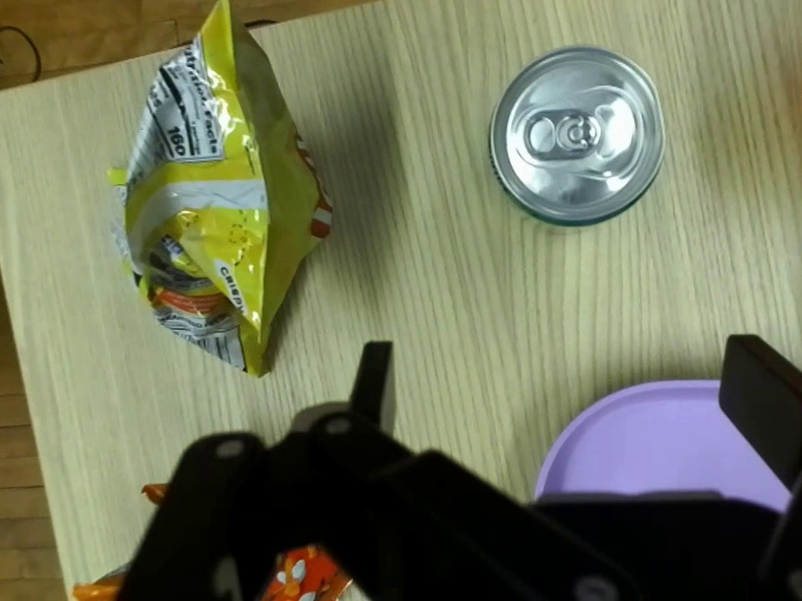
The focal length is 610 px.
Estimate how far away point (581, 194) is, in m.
0.192
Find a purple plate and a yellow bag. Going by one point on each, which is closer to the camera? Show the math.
Purple plate: at (656, 443), depth ≈ 29.5 cm
Yellow bag: at (214, 208), depth ≈ 24.2 cm
Compare the depths: 24.2 < 29.5
Closer to the camera: yellow bag
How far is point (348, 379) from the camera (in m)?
0.314
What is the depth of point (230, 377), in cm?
32.1
